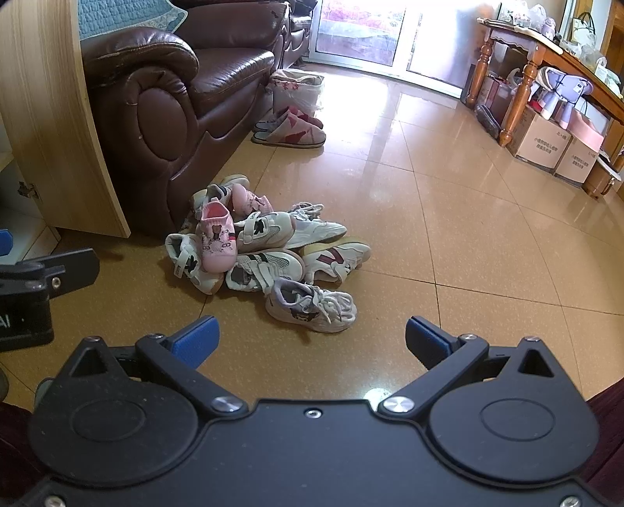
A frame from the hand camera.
From this photo, how wide is the pink knit shoe (millimetres)? Reply in plain English. For the pink knit shoe, the width is 62 millimetres.
The pink knit shoe is how far from the camera (millimetres)? Reply in plain English. In this image, the depth of the pink knit shoe is roughly 488 millimetres.
